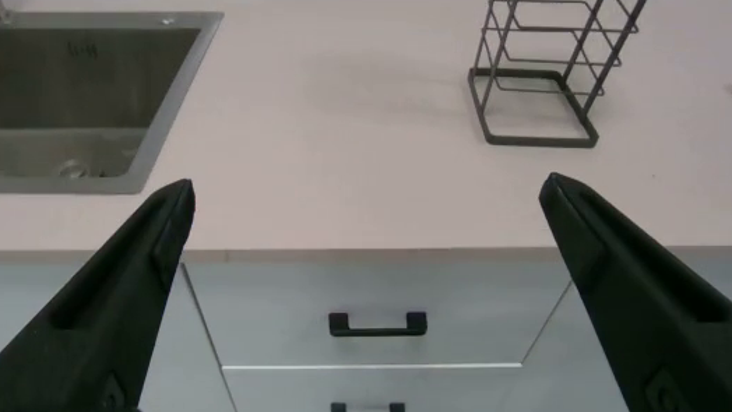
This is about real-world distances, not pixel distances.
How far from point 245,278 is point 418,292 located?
0.517 ft

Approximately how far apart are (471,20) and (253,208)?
0.518 m

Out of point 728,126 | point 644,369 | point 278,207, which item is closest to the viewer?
point 644,369

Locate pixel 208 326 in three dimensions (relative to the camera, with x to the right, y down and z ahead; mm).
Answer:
(-160, 122, 445)

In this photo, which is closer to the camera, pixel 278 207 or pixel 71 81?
pixel 278 207

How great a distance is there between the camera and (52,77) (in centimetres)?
68.3

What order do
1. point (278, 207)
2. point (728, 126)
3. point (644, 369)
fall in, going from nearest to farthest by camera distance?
point (644, 369), point (278, 207), point (728, 126)

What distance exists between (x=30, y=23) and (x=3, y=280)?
48.2 cm

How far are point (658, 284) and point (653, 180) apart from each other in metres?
0.418

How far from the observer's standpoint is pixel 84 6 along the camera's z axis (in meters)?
0.713

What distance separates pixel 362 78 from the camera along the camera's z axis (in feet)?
1.854

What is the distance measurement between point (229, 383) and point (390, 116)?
375mm

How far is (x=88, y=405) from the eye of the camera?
67mm

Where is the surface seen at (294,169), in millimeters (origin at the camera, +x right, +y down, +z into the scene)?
(-69, -34, 426)

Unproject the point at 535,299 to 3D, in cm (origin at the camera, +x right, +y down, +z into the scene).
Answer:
(16.1, 9.0, 43.9)

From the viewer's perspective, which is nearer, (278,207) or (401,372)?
(278,207)

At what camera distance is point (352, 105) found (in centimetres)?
51.7

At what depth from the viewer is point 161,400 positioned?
1.881 feet

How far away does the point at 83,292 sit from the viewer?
8.1 centimetres

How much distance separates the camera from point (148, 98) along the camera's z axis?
70.8 cm

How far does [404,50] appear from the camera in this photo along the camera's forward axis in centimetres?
63.1

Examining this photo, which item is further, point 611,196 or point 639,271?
point 611,196

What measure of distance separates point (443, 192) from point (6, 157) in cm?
69.8
